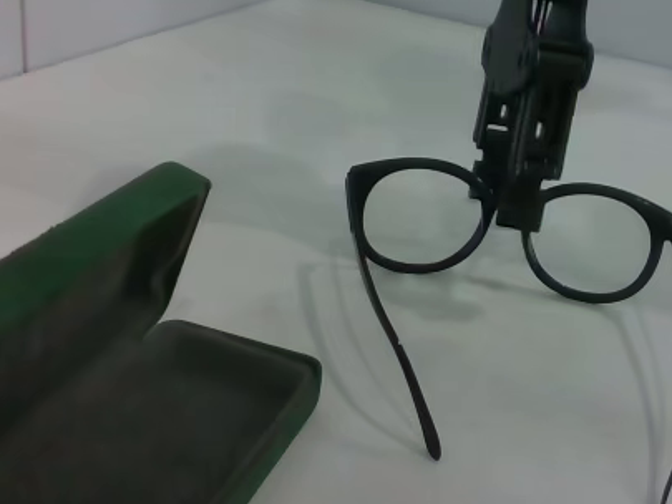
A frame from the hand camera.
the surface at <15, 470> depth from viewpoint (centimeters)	30
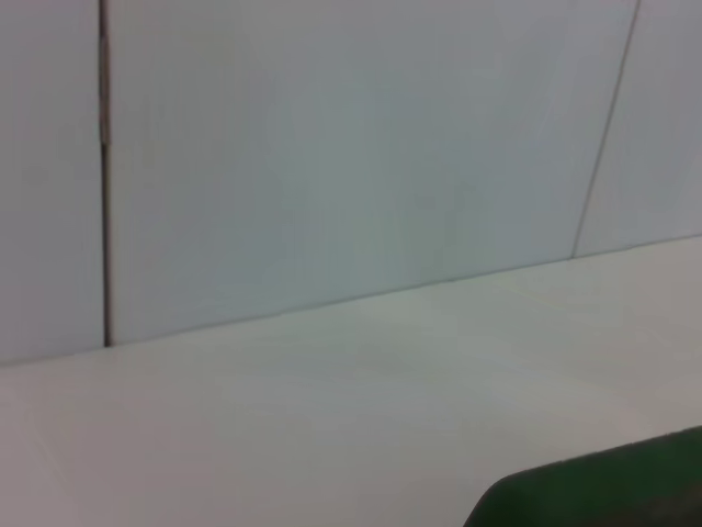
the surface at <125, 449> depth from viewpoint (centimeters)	28
